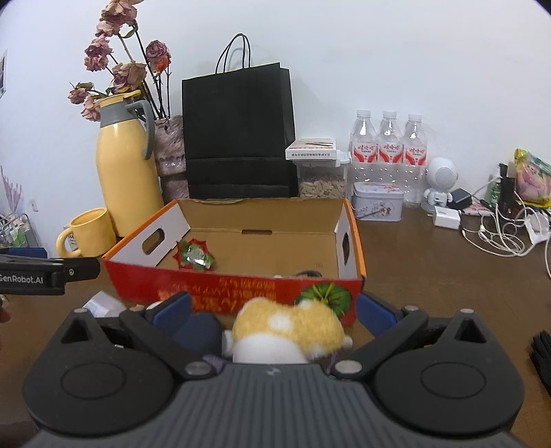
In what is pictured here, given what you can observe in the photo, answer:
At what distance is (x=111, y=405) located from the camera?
3.6 cm

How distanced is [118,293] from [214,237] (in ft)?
0.704

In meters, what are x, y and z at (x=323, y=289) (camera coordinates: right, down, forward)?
(0.048, 0.057, 0.242)

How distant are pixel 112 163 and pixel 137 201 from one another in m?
0.100

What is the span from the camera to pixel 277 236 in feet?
1.539

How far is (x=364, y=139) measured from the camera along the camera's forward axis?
0.529m

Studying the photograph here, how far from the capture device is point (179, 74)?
23.13 inches

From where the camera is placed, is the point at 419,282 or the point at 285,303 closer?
the point at 285,303

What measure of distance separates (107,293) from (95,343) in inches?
14.16

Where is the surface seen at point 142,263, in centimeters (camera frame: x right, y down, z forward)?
(-20.7, 5.2, 36.2)

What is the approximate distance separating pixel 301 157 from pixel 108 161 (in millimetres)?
395

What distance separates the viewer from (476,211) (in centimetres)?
49.9

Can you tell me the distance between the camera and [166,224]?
1.443 feet

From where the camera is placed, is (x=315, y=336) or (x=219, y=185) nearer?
(x=315, y=336)

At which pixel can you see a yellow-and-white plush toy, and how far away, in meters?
[285,335], 0.189 meters

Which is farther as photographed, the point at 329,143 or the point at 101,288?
the point at 329,143

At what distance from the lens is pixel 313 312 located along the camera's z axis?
8.66 inches

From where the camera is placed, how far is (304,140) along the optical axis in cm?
56.0
